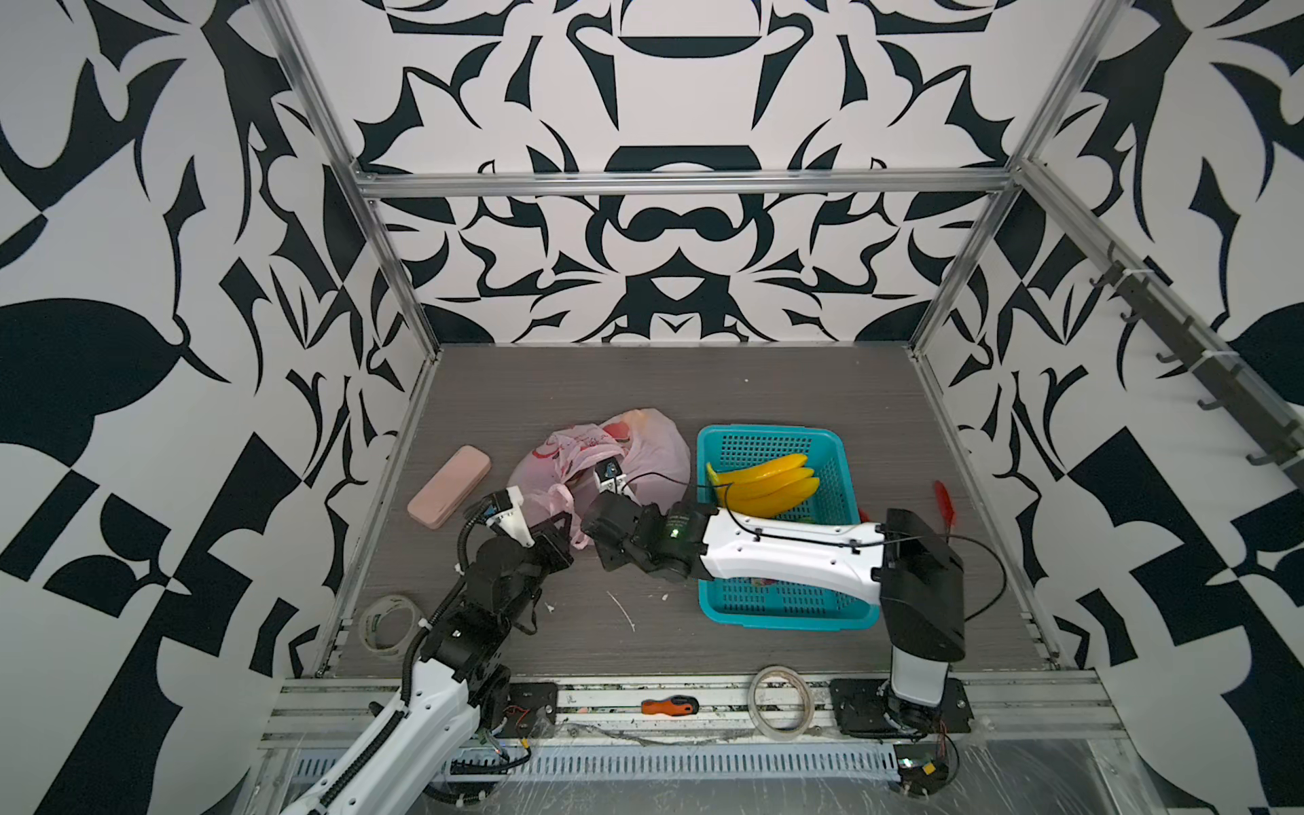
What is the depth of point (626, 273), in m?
1.133
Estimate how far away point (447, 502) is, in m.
0.943
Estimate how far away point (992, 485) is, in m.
1.042
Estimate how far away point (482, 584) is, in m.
0.598
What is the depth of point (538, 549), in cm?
72.7
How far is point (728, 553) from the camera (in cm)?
53.3
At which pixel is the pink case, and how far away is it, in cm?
(436, 501), 94.4 cm
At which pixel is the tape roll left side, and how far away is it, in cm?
(378, 606), 81.4 cm
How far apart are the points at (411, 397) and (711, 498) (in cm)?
75.7
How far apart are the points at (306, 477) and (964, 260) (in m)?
1.318
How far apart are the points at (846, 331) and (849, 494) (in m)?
0.536
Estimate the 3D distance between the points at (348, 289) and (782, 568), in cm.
91.0
